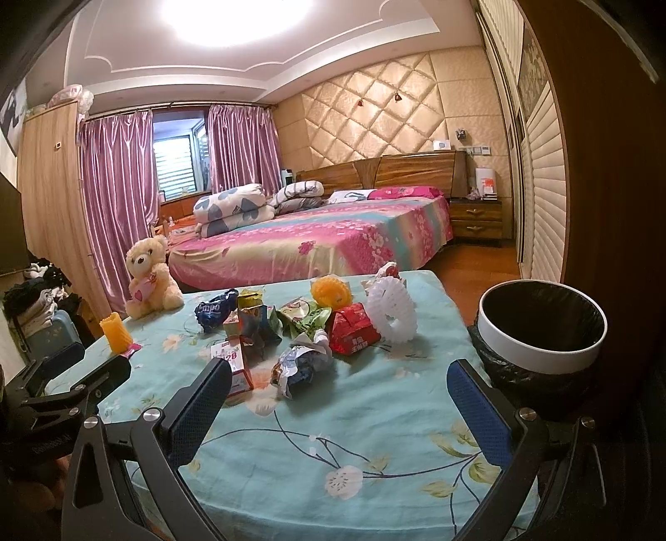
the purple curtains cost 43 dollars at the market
How far does the camera sit from the bin at (541, 333) (feet)? No need to be exact.
1 ft
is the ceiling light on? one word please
yes
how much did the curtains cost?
43 dollars
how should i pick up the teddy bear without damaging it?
grip its body gently
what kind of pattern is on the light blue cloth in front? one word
floral
